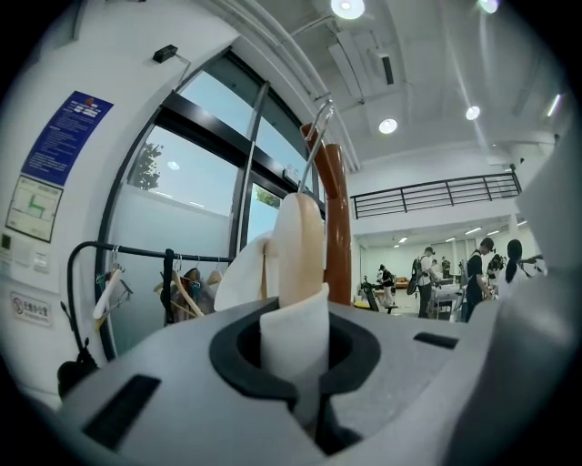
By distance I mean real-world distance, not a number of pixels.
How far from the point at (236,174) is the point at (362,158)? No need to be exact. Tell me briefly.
The distance is about 5.0m.
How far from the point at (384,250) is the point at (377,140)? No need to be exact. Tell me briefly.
The distance is about 4.6m.
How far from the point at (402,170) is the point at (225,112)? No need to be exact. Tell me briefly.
The distance is about 5.1m.
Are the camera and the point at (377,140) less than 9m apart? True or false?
True
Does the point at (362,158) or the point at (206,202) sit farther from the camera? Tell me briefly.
That would be the point at (362,158).
